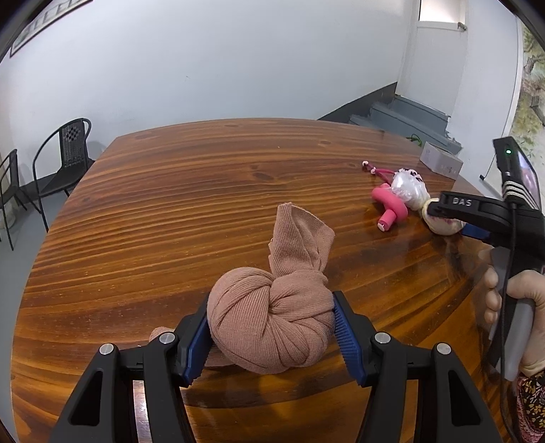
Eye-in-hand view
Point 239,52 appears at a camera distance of 50 inches.
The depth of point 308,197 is 10 inches.
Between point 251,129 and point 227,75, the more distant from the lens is point 227,75.
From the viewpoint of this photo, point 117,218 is 8 inches away.
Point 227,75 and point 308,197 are 62 inches apart.
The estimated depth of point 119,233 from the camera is 7 inches.
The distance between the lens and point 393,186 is 10 inches.
